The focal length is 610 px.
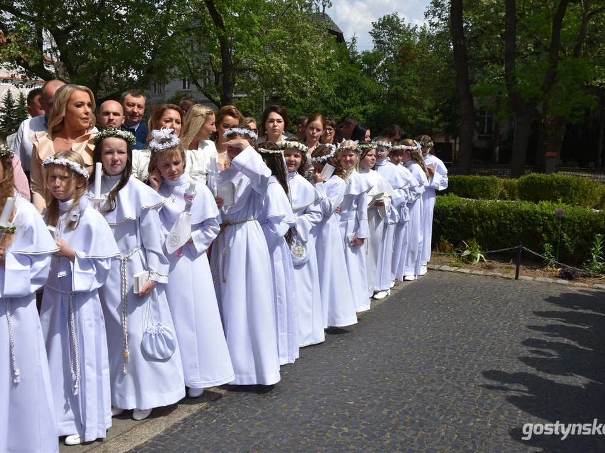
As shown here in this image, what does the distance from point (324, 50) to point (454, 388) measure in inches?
1105

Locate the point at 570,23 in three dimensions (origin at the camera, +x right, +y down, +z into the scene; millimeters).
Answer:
(9644, -7326, 21949)

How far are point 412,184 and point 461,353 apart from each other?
3267mm

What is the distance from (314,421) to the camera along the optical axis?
427cm

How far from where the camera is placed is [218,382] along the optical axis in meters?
4.54

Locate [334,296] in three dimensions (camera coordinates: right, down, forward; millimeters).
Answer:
(333, 727, 6391)

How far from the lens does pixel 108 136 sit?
4.02 metres

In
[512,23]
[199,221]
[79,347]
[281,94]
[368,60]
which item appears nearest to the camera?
[79,347]

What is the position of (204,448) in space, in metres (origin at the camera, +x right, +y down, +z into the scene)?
(-0.61, 1.39, 3.83)

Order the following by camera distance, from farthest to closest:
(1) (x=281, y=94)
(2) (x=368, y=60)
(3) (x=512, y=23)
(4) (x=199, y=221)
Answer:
(2) (x=368, y=60), (1) (x=281, y=94), (3) (x=512, y=23), (4) (x=199, y=221)

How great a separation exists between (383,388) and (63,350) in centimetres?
246

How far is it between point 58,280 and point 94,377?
2.07 feet

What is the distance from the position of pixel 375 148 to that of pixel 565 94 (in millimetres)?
14544

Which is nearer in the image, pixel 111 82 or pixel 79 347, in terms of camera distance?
pixel 79 347

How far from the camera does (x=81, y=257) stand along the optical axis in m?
3.66

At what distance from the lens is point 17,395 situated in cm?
338

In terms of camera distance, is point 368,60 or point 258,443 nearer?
point 258,443

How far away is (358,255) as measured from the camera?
706 centimetres

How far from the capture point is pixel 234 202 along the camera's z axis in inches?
189

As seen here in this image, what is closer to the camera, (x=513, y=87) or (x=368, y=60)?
(x=513, y=87)

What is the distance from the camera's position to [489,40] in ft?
96.8

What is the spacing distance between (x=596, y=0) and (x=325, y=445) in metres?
21.3

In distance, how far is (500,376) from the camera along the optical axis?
5191 mm
